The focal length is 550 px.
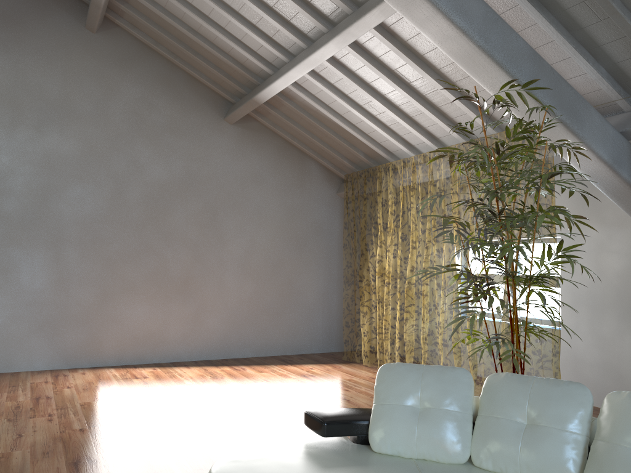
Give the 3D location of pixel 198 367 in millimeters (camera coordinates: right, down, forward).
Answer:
(-1433, 1607, 6706)

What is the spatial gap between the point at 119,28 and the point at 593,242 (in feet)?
19.8

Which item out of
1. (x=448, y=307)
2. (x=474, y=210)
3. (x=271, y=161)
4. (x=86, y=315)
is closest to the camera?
(x=474, y=210)

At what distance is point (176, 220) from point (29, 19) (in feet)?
9.51

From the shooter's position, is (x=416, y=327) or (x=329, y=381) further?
(x=416, y=327)

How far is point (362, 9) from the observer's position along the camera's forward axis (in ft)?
14.5

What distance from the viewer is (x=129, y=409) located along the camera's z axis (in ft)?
15.4

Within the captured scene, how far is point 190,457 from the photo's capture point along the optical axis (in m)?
3.57

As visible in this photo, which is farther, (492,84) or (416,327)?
(416,327)

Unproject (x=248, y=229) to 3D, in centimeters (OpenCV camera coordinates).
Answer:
(-93, -10, 757)

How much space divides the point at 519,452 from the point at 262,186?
5855 mm

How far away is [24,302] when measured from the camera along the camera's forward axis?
6.27m

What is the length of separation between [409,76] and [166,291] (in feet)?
13.2

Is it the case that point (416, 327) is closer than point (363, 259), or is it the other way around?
point (416, 327)

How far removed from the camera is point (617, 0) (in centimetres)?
351

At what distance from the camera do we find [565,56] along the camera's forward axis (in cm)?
416

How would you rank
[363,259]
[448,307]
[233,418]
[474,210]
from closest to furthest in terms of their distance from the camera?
[474,210]
[233,418]
[448,307]
[363,259]

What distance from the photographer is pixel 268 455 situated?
2.54m

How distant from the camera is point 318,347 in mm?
8002

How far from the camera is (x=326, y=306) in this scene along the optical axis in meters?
8.09

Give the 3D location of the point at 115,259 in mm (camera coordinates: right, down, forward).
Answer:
(-2471, 285, 6752)

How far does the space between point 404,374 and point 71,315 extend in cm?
507

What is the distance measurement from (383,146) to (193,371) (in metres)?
3.56
